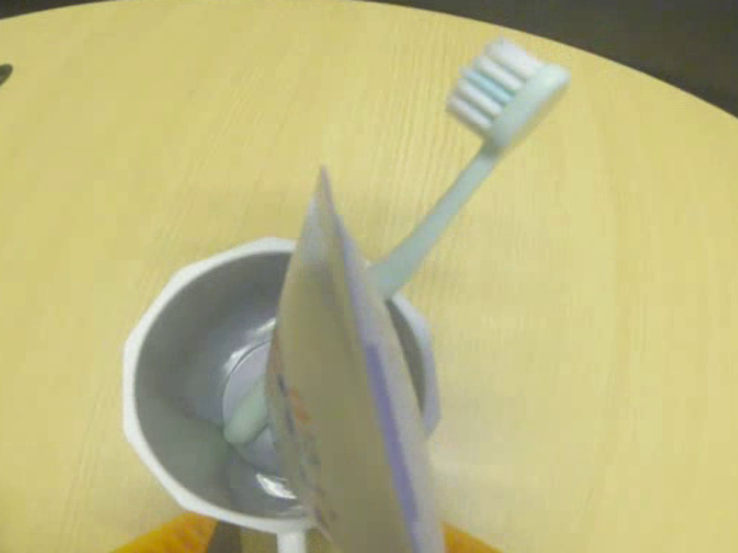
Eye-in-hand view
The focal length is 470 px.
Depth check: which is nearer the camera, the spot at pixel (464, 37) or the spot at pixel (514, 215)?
The spot at pixel (514, 215).
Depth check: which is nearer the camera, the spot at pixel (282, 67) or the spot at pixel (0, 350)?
The spot at pixel (0, 350).
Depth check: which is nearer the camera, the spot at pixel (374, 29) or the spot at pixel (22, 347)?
The spot at pixel (22, 347).
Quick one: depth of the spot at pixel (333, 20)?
About 15.4in.
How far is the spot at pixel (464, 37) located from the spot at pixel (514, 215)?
About 9.1in.
